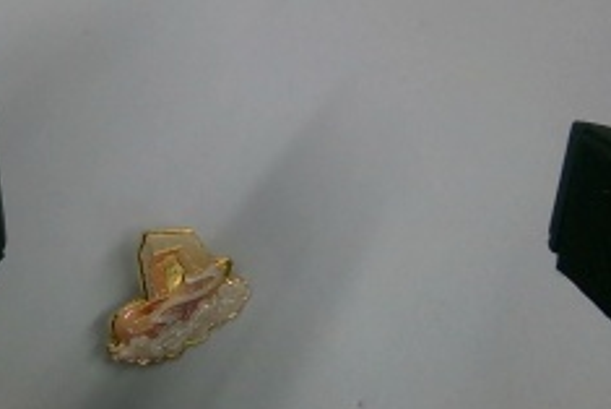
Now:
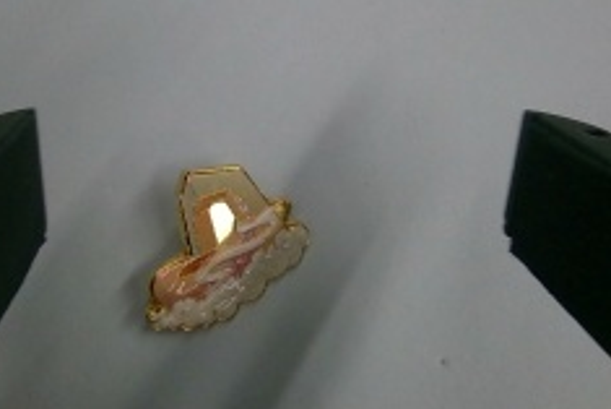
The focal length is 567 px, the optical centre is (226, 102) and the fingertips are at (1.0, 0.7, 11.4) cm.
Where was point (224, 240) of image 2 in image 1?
[175, 290]
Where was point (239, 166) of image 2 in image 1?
[190, 229]
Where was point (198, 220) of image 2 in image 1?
[153, 271]
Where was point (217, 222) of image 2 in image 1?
[168, 274]
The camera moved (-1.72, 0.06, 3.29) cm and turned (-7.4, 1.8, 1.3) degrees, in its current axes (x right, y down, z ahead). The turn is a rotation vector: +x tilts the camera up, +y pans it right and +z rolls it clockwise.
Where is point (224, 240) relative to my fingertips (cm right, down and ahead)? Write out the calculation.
In image 1: (175, 290)
Lens distortion: small
Corrected for the turn = (175, 290) rotated by (7.4, -1.8, -1.3) degrees = (162, 213)
Shift in x = 162 - 224 = -62 px
Pixels from centre = 162 - 226 = -64 px
Depth = (focal length * move right - pixels from centre * move ahead) / shift = (567 * (-1.72) - (-64) * 3.29) / (-62) = (-975.24 - (-210.56)) / (-62) = -764.68 / (-62) = 12.3 cm
Right of the camera = (x - centre x) * depth / focal length = (224 - 226) * 12.3 / 567 = 0.0 cm
Down from the camera = (y - centre y) * depth / focal length = (240 - 102) * 12.3 / 567 = 3.0 cm
Offset = (right, down, depth) - fingertips = (0.0, 3.0, 12.3) - (1.0, 0.7, 11.4) = (-1.0, 2.3, 0.9) cm
Is that point where the fingertips would close? no
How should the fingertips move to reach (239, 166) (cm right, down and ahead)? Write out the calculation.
In image 1: (190, 229)
Lens distortion: small
Corrected for the turn = (190, 229) rotated by (7.4, -1.8, -1.3) degrees = (175, 155)
Shift in x = 175 - 239 = -64 px
Pixels from centre = 175 - 226 = -51 px
Depth = (focal length * move right - pixels from centre * move ahead) / shift = (567 * (-1.72) - (-51) * 3.29) / (-64) = (-975.24 - (-167.79)) / (-64) = -807.45 / (-64) = 12.6 cm
Right of the camera = (x - centre x) * depth / focal length = (239 - 226) * 12.6 / 567 = 0.3 cm
Down from the camera = (y - centre y) * depth / focal length = (166 - 102) * 12.6 / 567 = 1.4 cm
Offset = (right, down, depth) - fingertips = (0.3, 1.4, 12.6) - (1.0, 0.7, 11.4) = (-0.7, 0.7, 1.2) cm
Is that point where the fingertips would close? maybe
